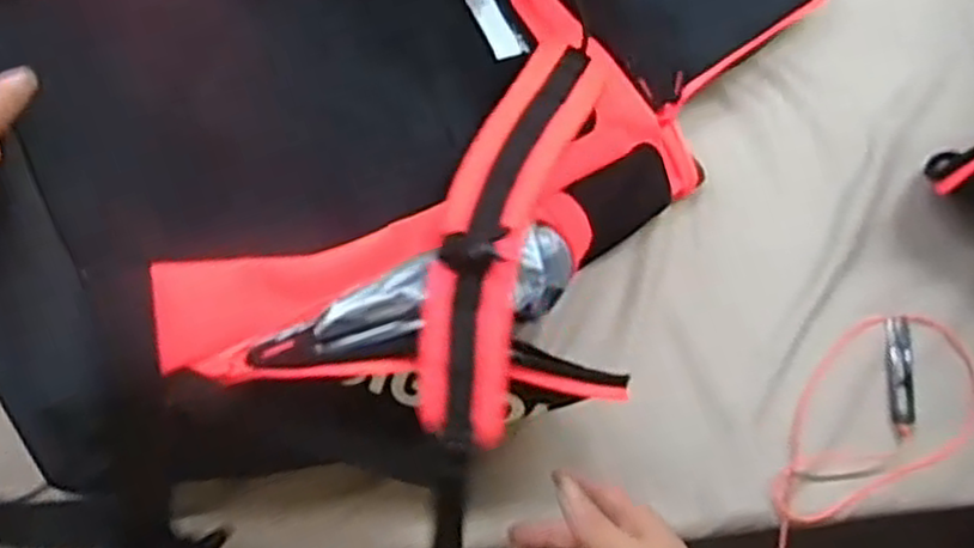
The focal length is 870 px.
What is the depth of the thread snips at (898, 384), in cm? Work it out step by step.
Opposite edges: (897, 316), (903, 438)
Real size ≈ 10.9 cm
Apparent size = sqrt((903 - 897)^2 + (438 - 316)^2) = 122 px
Distance = focal length * real size / apparent size = 870 * 10.9 / 122 = 77.7 cm
